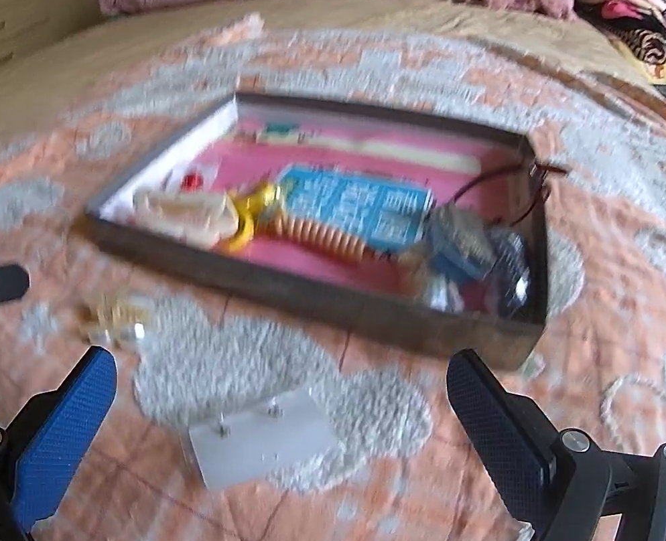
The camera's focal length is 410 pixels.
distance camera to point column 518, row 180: 32.2 centimeters.
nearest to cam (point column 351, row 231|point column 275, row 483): Point column 275, row 483.
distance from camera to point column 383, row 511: 16.2 centimeters.
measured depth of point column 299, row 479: 17.4 centimeters.
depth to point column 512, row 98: 49.4 centimeters.
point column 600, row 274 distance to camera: 24.8 centimeters.
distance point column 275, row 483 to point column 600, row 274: 24.6 centimeters.
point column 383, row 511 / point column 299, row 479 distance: 4.2 centimeters.
